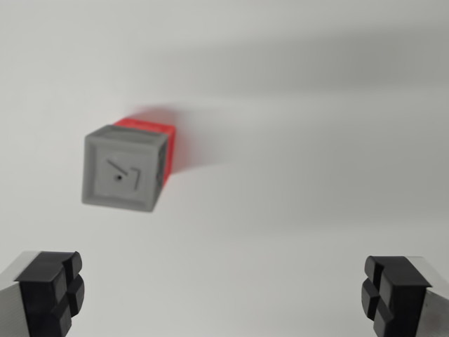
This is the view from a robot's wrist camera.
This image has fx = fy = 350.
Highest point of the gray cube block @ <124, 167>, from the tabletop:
10.6 centimetres
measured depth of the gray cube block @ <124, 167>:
27.4 centimetres
